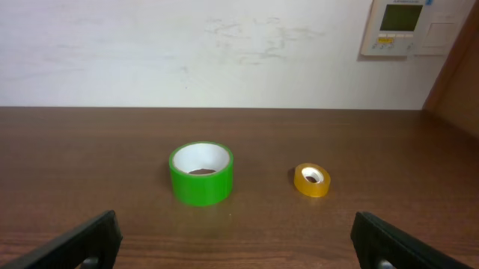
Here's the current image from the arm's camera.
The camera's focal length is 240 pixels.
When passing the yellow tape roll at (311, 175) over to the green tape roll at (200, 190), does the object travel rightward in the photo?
no

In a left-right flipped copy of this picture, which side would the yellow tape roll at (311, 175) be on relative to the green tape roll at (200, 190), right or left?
left

